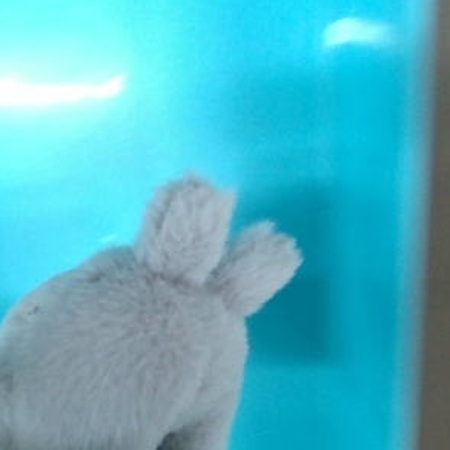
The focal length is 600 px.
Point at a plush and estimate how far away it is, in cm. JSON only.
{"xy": [111, 370], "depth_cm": 12.6}
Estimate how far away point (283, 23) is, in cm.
27.6
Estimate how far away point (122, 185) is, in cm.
30.4
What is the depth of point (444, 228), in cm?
29.4
